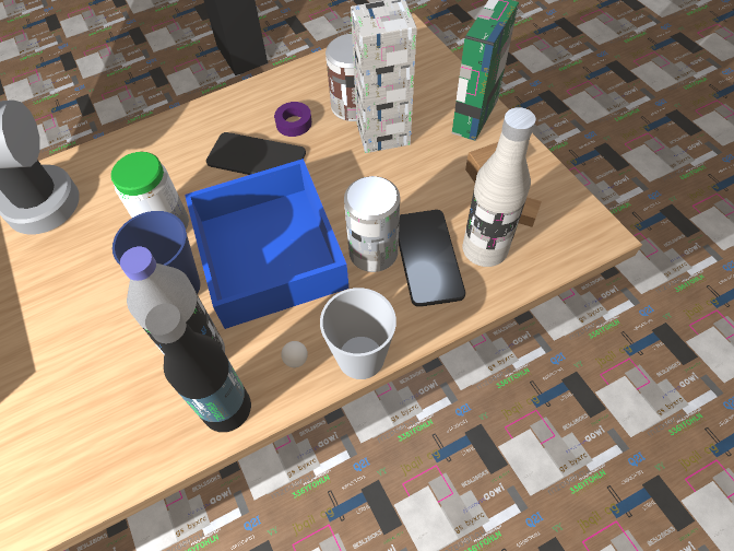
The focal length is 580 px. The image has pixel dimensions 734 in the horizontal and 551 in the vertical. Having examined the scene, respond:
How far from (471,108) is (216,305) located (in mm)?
454

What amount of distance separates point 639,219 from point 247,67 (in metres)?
1.349

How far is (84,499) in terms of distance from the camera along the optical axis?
0.627m

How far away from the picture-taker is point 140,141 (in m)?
0.907

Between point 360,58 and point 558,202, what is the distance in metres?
0.334

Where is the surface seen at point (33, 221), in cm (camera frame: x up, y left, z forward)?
(7.6, 47.1, 79.0)

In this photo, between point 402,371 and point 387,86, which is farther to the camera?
point 387,86

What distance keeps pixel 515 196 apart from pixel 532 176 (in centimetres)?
21.7

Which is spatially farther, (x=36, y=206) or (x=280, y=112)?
(x=280, y=112)

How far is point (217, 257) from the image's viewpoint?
2.575 ft

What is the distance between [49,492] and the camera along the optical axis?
2.069ft

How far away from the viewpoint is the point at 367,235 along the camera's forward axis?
2.279ft

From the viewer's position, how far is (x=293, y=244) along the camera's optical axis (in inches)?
31.22

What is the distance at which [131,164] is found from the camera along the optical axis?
28.29 inches

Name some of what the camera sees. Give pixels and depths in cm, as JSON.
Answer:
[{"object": "box", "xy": [383, 72], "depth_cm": 75.8}, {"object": "bin", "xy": [265, 244], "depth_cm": 79.4}, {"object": "cup", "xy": [358, 330], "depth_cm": 70.7}]

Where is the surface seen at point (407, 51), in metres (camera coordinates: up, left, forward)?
(0.283, -0.051, 0.739)

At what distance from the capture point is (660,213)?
1657 millimetres

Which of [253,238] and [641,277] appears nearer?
[253,238]
